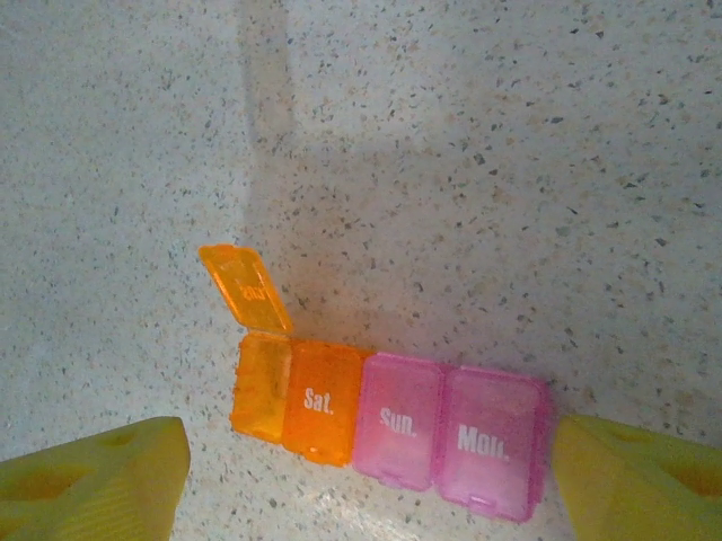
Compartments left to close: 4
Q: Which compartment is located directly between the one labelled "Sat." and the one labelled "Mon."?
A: The pink compartment labelled "Sun." is between them.
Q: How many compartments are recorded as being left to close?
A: There are 4 compartments left to close.
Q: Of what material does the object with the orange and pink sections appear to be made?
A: It appears to be made of translucent plastic.
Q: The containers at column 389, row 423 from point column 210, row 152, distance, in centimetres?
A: 17.2 centimeters.
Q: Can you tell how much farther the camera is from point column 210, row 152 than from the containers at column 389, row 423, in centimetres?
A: 9.5 centimeters.
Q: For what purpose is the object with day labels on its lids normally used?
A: Organising pills by day
